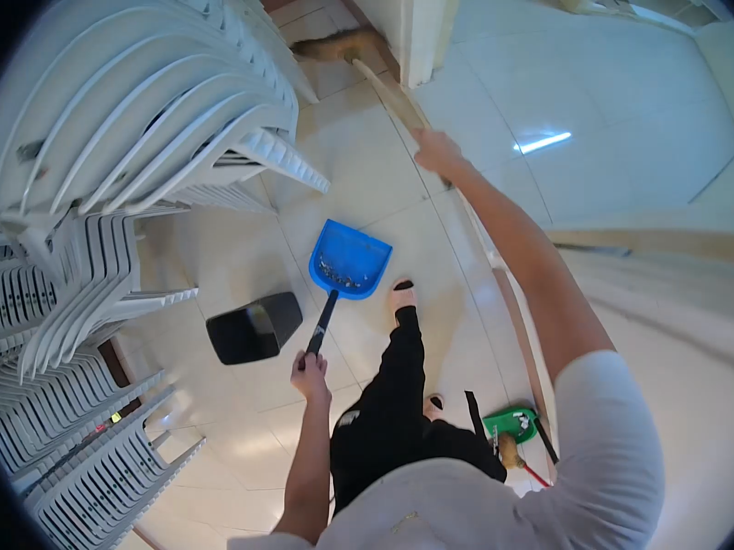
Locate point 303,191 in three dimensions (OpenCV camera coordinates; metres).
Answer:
(-0.266, -0.345, 1.112)

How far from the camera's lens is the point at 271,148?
546mm

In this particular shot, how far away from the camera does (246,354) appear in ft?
3.03

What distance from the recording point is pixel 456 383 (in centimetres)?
112.7

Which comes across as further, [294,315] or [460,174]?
[294,315]

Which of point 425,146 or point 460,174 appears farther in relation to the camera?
point 425,146

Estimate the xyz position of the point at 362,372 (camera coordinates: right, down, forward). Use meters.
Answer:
(-0.021, 0.412, 1.146)

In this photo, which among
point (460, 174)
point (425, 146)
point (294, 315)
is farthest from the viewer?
point (294, 315)

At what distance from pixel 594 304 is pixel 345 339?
0.96 m

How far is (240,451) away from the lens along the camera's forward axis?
51.18 inches

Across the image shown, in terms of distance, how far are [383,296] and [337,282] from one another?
0.649 feet

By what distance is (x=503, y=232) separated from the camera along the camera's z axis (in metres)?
0.32

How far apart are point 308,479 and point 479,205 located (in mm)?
496

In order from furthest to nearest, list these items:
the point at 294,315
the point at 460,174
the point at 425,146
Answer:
the point at 294,315
the point at 425,146
the point at 460,174

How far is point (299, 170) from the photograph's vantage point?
746mm

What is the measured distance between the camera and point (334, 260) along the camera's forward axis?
1.09 meters

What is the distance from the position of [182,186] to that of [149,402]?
4.530ft

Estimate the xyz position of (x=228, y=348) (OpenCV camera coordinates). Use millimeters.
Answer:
(-497, 262, 891)

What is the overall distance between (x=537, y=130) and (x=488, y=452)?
1132 mm

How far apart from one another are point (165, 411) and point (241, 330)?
47.99 inches

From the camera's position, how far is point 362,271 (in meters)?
1.09

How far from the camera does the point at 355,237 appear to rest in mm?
1039
